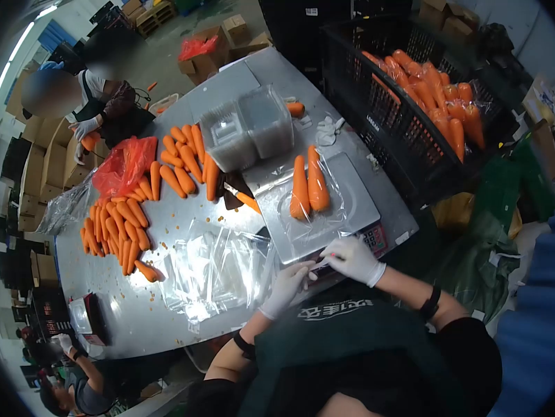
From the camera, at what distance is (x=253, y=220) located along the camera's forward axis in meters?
0.721

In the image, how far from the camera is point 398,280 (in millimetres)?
379

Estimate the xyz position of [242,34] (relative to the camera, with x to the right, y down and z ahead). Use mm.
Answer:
(-453, -2133, 1950)

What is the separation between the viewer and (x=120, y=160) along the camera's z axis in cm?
98.8

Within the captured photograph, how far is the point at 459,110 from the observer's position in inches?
17.17

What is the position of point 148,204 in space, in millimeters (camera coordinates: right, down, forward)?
(-590, -16, 848)

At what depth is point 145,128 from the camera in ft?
3.045

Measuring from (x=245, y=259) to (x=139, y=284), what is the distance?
1.830ft

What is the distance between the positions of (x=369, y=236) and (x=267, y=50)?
3.424 ft

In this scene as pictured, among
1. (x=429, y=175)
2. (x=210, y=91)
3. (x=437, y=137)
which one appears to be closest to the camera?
(x=437, y=137)

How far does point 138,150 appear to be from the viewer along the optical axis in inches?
31.85

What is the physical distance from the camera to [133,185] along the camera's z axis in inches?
32.44

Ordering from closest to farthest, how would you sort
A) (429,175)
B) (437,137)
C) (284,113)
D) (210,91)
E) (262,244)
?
(437,137) < (429,175) < (284,113) < (262,244) < (210,91)

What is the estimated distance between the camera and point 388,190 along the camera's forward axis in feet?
2.088

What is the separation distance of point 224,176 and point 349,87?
0.532 metres

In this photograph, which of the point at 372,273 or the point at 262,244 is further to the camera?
the point at 262,244

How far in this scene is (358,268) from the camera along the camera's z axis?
1.355 ft

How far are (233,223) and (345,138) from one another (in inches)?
19.74

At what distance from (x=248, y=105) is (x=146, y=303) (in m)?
0.899

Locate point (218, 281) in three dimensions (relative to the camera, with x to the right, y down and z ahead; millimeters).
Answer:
(-201, 247, 677)

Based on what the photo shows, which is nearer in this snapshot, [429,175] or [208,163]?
[429,175]

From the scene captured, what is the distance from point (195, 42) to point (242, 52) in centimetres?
50.8

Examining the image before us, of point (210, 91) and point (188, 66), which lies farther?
point (188, 66)
